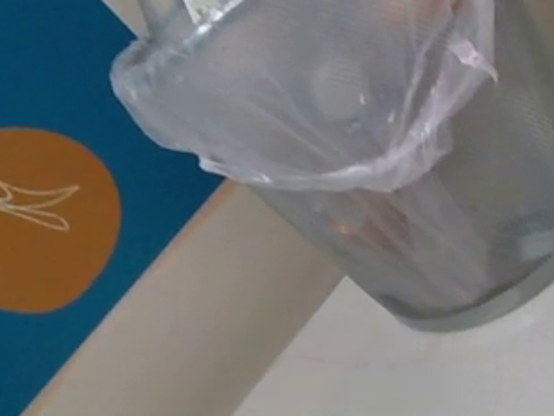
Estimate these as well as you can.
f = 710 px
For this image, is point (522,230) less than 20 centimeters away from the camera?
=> No.
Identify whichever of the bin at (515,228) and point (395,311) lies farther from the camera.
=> point (395,311)
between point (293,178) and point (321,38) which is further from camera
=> point (293,178)
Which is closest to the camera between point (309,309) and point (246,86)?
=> point (246,86)
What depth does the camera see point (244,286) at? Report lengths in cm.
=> 74.1
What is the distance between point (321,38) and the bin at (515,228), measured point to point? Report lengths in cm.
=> 18.3
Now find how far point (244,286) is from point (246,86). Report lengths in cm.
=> 37.8
